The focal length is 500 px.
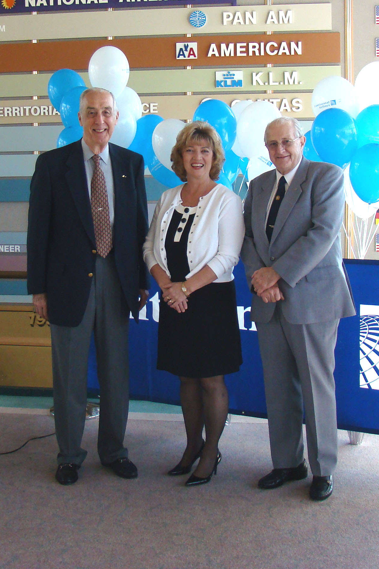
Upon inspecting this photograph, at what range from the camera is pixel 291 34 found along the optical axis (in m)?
4.27

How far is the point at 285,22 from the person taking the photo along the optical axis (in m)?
4.27

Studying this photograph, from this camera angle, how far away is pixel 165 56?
14.4ft

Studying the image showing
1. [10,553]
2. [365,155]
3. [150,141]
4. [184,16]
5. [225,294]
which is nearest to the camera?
[10,553]

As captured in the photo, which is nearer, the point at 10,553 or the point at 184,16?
the point at 10,553

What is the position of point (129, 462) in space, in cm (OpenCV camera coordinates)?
(-29, 85, 238)

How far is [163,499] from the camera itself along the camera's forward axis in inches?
83.2

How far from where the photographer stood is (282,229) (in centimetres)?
202

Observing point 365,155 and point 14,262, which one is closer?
point 365,155

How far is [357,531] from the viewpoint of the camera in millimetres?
1882

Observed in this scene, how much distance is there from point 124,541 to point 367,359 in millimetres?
1365

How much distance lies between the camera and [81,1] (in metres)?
4.42

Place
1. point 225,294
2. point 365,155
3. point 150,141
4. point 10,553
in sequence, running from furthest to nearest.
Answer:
point 150,141
point 365,155
point 225,294
point 10,553

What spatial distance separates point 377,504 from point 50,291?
5.52 feet

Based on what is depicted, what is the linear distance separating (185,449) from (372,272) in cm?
123

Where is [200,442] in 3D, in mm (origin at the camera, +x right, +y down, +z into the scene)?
(52, 758, 2389)

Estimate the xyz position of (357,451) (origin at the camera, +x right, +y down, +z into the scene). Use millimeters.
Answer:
(887, 881, 2617)

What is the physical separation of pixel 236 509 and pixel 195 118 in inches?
85.1

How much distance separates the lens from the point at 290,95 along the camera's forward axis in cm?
431

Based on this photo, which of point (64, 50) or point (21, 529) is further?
point (64, 50)

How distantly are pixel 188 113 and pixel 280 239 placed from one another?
2.77 metres

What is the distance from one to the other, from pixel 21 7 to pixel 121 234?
11.2 feet

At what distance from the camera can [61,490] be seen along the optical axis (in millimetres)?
2213
